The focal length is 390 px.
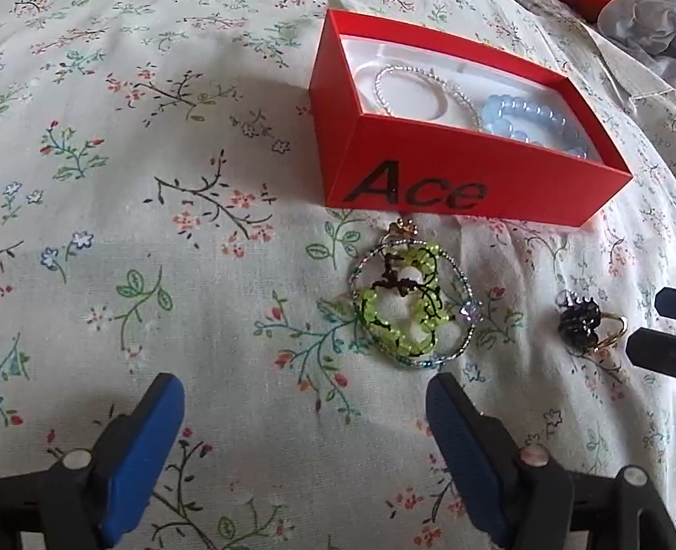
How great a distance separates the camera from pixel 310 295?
0.155 metres

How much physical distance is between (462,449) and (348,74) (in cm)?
13.6

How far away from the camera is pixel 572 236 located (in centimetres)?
21.3

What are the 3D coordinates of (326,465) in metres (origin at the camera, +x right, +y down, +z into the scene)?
(-0.003, 0.066, 0.125)

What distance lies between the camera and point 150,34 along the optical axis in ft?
0.701

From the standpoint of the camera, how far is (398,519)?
11.9 centimetres

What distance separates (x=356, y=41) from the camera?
0.182 meters

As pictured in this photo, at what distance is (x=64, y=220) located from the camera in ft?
0.433

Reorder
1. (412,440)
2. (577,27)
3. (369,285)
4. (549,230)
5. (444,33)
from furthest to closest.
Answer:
(577,27) → (549,230) → (444,33) → (369,285) → (412,440)

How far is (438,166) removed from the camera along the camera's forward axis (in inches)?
6.36

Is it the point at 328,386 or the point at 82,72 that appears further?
the point at 82,72

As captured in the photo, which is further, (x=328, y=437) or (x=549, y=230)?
(x=549, y=230)

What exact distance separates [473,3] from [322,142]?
374 millimetres

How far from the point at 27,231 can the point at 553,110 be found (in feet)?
0.944

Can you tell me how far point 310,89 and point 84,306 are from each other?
16.6cm

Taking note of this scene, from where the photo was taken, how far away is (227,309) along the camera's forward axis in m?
0.142

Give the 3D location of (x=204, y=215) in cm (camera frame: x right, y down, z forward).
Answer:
(-5.4, -2.5, 15.3)

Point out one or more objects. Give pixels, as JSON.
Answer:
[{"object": "green beaded hoop charm", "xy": [412, 312]}]
